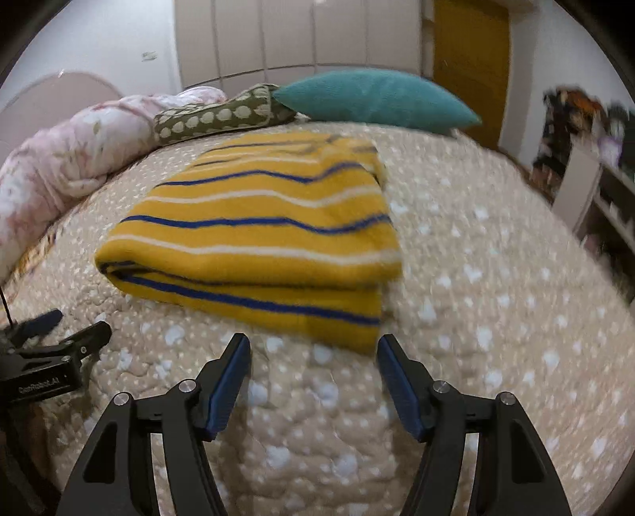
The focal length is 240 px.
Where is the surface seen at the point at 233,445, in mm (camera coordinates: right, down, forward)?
(-39, 83, 92)

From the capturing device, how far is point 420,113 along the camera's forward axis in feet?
1.185

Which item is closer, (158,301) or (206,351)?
(206,351)

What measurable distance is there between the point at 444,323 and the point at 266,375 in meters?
0.108

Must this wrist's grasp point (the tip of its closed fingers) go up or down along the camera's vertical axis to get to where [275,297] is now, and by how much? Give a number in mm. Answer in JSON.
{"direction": "up", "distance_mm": 24}

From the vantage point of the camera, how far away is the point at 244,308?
131 mm

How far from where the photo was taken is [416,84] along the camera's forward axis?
0.353 m

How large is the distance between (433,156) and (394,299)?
0.309 m

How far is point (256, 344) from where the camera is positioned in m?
0.131

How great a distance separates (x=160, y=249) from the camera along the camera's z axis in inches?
4.97

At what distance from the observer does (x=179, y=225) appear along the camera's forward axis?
136 mm

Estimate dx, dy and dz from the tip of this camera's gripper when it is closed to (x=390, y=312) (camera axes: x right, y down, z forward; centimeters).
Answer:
(4.5, -1.3, 1.2)

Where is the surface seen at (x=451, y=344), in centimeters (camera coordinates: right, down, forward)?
(8.1, 4.1, 12.2)

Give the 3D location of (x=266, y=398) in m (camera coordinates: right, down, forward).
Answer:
(-0.024, 0.063, 0.110)

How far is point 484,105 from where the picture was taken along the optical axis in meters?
1.758

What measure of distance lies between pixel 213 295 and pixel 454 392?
12.8 cm

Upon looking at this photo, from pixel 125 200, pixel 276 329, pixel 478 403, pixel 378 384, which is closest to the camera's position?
pixel 478 403

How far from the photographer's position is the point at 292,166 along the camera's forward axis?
0.161 meters

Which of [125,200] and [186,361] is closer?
[186,361]

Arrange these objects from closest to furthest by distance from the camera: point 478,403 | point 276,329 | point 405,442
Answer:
1. point 478,403
2. point 405,442
3. point 276,329

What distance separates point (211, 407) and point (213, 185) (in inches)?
5.68

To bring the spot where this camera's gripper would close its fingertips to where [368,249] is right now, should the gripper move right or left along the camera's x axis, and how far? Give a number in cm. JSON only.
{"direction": "right", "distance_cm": 2.6}

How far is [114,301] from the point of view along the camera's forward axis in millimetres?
159

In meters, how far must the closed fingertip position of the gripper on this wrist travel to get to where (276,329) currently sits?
0.023

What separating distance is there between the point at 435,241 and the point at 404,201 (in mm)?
66

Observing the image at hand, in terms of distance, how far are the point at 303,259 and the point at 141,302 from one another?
13.7cm

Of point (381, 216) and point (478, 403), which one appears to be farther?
point (381, 216)
